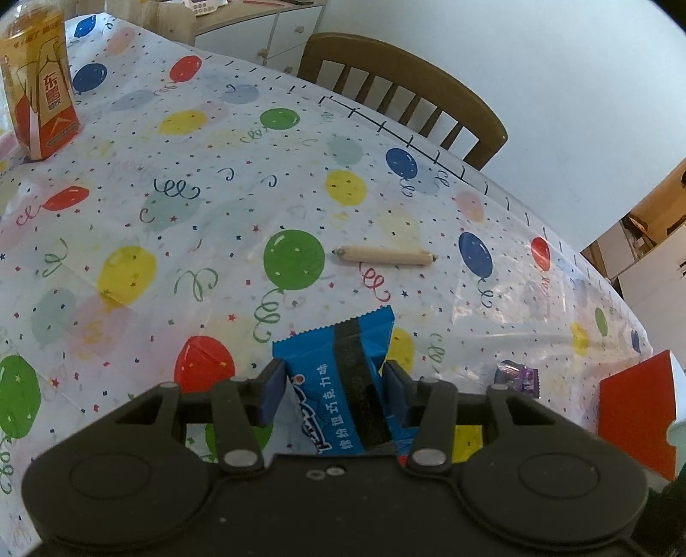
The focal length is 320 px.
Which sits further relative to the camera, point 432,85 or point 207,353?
point 432,85

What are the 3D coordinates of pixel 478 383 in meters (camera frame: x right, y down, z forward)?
(0.109, 0.070, 0.221)

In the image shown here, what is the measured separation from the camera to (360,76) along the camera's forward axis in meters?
0.568

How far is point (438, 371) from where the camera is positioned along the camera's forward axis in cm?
21.5

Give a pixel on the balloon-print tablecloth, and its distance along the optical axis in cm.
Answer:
(215, 206), 21.8 cm

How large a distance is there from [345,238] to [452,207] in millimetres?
142

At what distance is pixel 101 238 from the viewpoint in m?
0.173

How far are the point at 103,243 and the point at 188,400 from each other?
0.507ft

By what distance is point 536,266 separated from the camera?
1.067 feet

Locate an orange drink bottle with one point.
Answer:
[41,86]

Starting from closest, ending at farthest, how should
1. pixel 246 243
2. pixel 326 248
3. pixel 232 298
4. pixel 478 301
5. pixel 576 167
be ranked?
1. pixel 232 298
2. pixel 246 243
3. pixel 326 248
4. pixel 478 301
5. pixel 576 167

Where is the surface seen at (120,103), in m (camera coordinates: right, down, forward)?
(-0.233, -0.204, 0.240)

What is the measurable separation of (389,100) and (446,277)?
20.46 inches

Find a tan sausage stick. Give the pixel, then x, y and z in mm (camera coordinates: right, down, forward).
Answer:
(384, 256), at (36, -27, 238)

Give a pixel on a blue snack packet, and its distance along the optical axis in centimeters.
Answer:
(317, 347), 13.7 centimeters

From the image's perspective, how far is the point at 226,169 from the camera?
0.781 ft

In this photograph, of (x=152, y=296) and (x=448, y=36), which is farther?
(x=448, y=36)

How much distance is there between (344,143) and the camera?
30.2cm

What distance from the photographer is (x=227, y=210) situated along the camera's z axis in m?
0.220

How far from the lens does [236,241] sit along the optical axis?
0.685 ft

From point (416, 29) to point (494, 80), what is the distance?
27.3 cm
